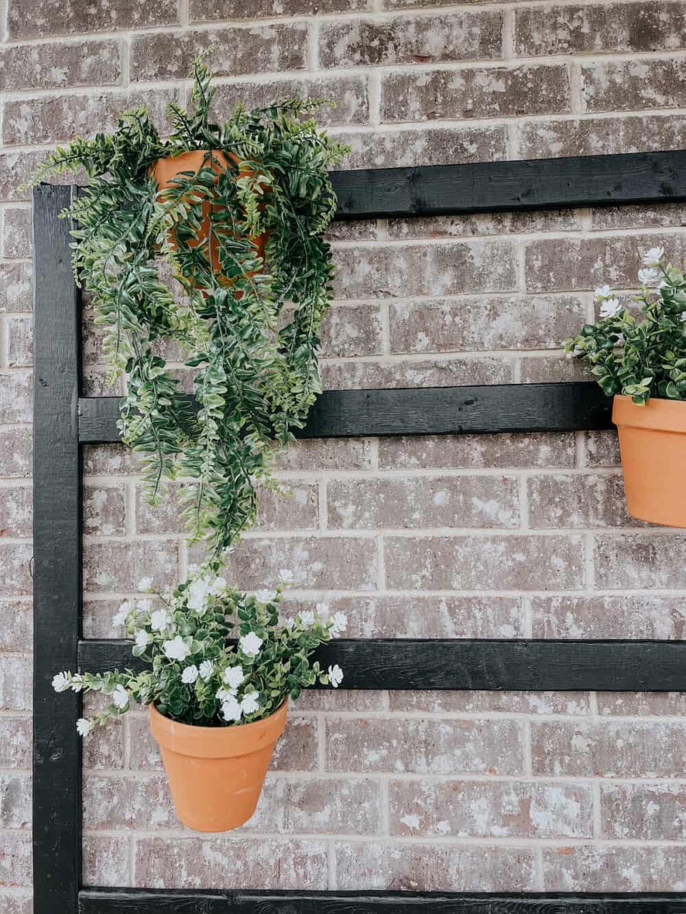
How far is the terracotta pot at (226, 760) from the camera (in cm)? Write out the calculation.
Opposite edges: (148, 717), (287, 717)
Real span: about 20.9 cm
Span in pixels = 287 - 148 = 139 px
Focal length: about 590 px
Depth = focal length * real span / span in pixels = 590 * 20.9 / 139 = 88.7 cm
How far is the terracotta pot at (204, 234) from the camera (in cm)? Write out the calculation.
Opposite edges: (185, 152), (261, 258)
Real span: about 19.7 cm
Span in pixels = sqrt((261 - 185)^2 + (258 - 152)^2) = 130 px
Depth = focal length * real span / span in pixels = 590 * 19.7 / 130 = 89.4 cm
